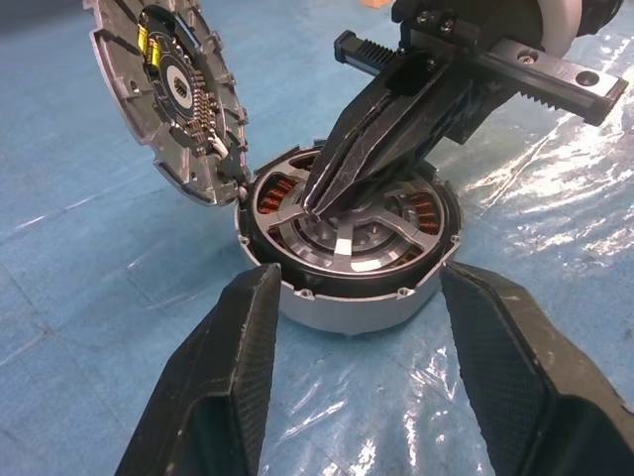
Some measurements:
Looking at this photo, would you say the spot at [82, 420] is nearer to the camera than the spot at [70, 164]?
Yep
Looking at this photo, would you say the spot at [430, 189] is nearer to the camera than the spot at [497, 151]?
Yep
Looking at this photo, would you say the spot at [257, 243] is nearer to the camera than the spot at [581, 275]?
Yep
